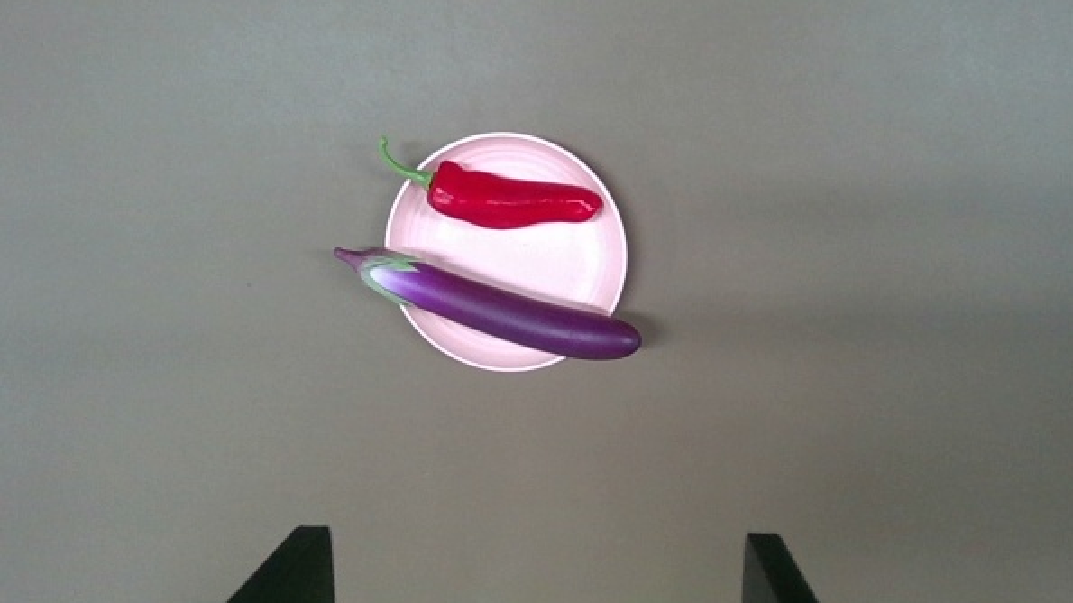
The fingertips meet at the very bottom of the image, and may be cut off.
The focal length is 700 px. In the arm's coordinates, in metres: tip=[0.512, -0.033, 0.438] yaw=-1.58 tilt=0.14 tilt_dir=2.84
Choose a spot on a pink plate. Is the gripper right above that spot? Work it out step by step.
Pink plate: at (570, 264)
Where the gripper would land: (590, 269)
Error right in the picture: about -0.016 m
Error up in the picture: about 0.004 m
Picture right, in the arm's axes = (cos(yaw), sin(yaw)) = (cos(-1.58), sin(-1.58)) = (-0.009, -1.000)
Picture up, in the arm's axes = (-sin(yaw), cos(yaw)) = (1.000, -0.009)
Move = error right * picture right + error up * picture up = -0.016 * (-0.009, -1.000) + 0.004 * (1.000, -0.009) = (0.004, 0.016) m
Goal = tip + move = (0.512, -0.033) + (0.004, 0.016) = (0.516, -0.017) m
Distance to move = sqrt(0.004^2 + 0.016^2) = 0.016 m
Lined up (within 0.02 m)? 0.016 < 0.02, so yes
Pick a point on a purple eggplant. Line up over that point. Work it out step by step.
Purple eggplant: at (559, 329)
Where the gripper would land: (590, 269)
Error right in the picture: about -0.023 m
Error up in the picture: about -0.039 m
Picture right, in the arm's axes = (cos(yaw), sin(yaw)) = (cos(-1.58), sin(-1.58)) = (-0.009, -1.000)
Picture up, in the arm's axes = (-sin(yaw), cos(yaw)) = (1.000, -0.009)
Move = error right * picture right + error up * picture up = -0.023 * (-0.009, -1.000) + (-0.039) * (1.000, -0.009) = (-0.039, 0.023) m
Goal = tip + move = (0.512, -0.033) + (-0.039, 0.023) = (0.473, -0.010) m
Distance to move = sqrt((-0.039)^2 + 0.023^2) = 0.045 m
Lined up to begin with (within 0.02 m)? 0.045 >= 0.02, so no
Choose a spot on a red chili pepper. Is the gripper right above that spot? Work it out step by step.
Red chili pepper: at (491, 201)
Where the gripper would land: (590, 269)
Error right in the picture: about -0.075 m
Error up in the picture: about 0.059 m
Picture right, in the arm's axes = (cos(yaw), sin(yaw)) = (cos(-1.58), sin(-1.58)) = (-0.009, -1.000)
Picture up, in the arm's axes = (-sin(yaw), cos(yaw)) = (1.000, -0.009)
Move = error right * picture right + error up * picture up = -0.075 * (-0.009, -1.000) + 0.059 * (1.000, -0.009) = (0.060, 0.074) m
Goal = tip + move = (0.512, -0.033) + (0.060, 0.074) = (0.572, 0.041) m
Distance to move = sqrt(0.060^2 + 0.074^2) = 0.095 m
Lined up (within 0.02 m)? 0.095 >= 0.02, so no
